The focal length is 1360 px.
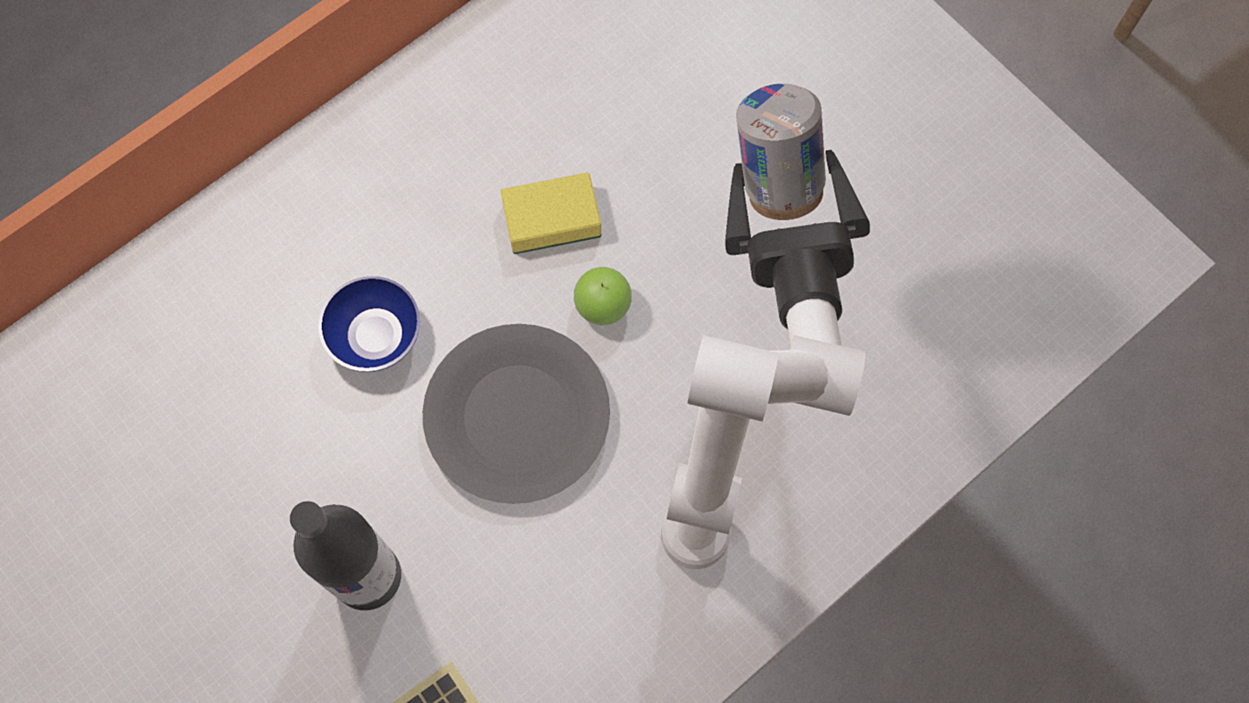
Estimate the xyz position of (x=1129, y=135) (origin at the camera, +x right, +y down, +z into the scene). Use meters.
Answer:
(0.887, -0.381, 2.398)

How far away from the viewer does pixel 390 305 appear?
1588mm

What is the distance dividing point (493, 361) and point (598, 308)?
138 mm

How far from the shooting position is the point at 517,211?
1.595 m

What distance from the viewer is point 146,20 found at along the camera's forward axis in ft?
8.122

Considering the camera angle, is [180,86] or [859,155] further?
[180,86]

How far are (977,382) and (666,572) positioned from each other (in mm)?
420

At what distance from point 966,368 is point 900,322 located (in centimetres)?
9.2

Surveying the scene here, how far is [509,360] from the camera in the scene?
1569 millimetres

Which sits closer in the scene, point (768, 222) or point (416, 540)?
point (416, 540)

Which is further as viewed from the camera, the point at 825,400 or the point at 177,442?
the point at 177,442

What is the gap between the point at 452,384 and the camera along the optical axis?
1.553 m

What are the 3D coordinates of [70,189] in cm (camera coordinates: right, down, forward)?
(-60.4, -17.6, 148.5)

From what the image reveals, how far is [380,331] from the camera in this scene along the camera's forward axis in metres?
1.583

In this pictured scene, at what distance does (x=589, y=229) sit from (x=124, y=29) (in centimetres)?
130.4

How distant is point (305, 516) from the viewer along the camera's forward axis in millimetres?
1210

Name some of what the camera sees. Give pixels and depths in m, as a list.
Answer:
- bowl (369,324): 1.586 m
- plate (516,413): 1.551 m

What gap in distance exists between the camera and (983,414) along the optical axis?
155.4cm
